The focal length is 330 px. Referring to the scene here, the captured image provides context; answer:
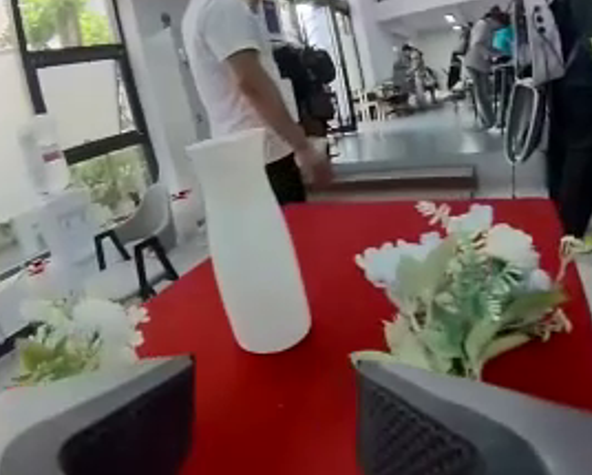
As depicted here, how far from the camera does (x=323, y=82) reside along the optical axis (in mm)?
3629

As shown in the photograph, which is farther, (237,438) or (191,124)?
(191,124)

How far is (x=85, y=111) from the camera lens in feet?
8.209

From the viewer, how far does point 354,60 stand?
6.710 m

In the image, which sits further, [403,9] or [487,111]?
[403,9]

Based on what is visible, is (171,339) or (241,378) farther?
(171,339)

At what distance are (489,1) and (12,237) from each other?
9.365m

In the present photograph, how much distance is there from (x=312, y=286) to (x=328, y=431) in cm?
24.5

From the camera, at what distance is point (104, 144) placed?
2703 mm

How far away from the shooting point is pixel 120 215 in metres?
2.934

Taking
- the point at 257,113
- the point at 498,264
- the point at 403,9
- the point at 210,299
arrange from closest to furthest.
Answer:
1. the point at 498,264
2. the point at 210,299
3. the point at 257,113
4. the point at 403,9

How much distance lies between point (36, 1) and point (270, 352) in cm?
332.7

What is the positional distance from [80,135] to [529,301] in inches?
126.74

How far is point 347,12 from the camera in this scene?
636.6 centimetres

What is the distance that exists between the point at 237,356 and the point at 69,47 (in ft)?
10.313

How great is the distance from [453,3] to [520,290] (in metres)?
8.749

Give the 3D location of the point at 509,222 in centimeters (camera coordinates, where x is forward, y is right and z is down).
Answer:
(53.0, 36.9, -2.0)

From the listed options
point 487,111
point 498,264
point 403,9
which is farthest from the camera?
point 403,9

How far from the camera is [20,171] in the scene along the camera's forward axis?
7.078 feet

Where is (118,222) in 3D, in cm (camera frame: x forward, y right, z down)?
(272.7, -156.7, -11.5)

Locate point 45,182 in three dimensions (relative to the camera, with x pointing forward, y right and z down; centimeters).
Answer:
(176.4, -157.0, -31.7)

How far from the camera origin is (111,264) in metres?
1.716

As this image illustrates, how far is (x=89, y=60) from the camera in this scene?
2405mm
